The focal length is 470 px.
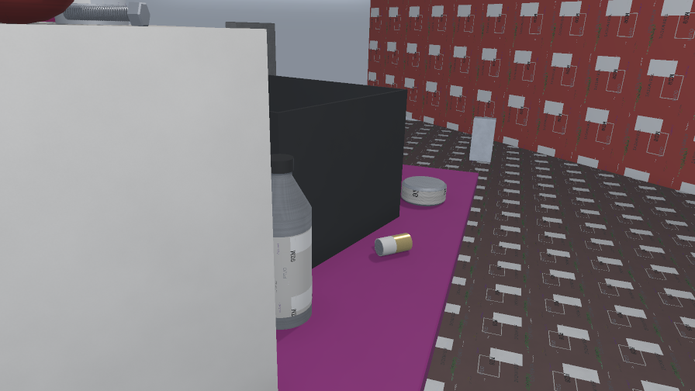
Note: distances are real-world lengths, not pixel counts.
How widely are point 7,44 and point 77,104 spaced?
40 mm

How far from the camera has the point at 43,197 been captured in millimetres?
253

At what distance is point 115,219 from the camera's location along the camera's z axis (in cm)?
28.1

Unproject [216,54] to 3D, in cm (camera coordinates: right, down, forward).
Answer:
(-8.2, -8.8, 29.5)

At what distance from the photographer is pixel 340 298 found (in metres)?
0.577

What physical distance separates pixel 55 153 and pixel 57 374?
13.4 centimetres

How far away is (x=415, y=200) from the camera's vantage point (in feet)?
2.887

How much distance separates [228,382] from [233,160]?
180mm

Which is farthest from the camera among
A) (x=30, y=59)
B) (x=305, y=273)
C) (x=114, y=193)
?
(x=305, y=273)

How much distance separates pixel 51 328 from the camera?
27.3 cm

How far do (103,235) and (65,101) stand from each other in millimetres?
79

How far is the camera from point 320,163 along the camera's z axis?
60.9 cm

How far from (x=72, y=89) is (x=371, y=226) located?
1.807 feet

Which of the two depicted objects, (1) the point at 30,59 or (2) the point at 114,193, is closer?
(1) the point at 30,59

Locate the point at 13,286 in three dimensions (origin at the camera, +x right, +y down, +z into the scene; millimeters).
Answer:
(-180, 49, 254)

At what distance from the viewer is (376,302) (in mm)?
570

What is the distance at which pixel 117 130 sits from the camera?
0.268 metres

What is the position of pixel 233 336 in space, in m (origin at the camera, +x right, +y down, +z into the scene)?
(-0.088, 0.109, 0.365)

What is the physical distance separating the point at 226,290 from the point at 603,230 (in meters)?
2.512

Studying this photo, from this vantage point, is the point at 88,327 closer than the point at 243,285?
Yes

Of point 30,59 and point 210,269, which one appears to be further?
point 210,269

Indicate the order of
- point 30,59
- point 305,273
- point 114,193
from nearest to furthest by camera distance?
1. point 30,59
2. point 114,193
3. point 305,273

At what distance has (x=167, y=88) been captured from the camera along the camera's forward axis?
0.921 ft
